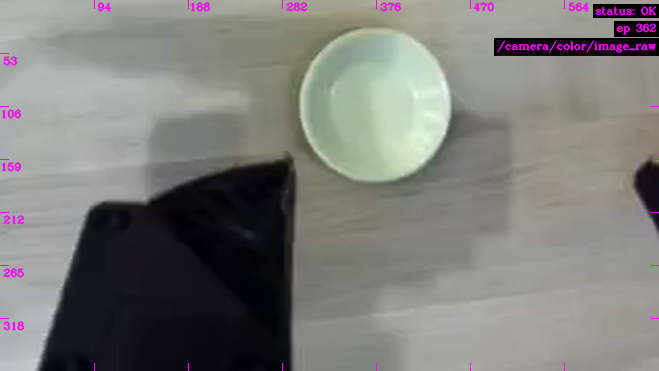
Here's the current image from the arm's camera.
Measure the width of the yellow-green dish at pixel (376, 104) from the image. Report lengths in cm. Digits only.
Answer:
8.2
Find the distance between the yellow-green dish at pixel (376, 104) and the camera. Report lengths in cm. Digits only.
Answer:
39.8
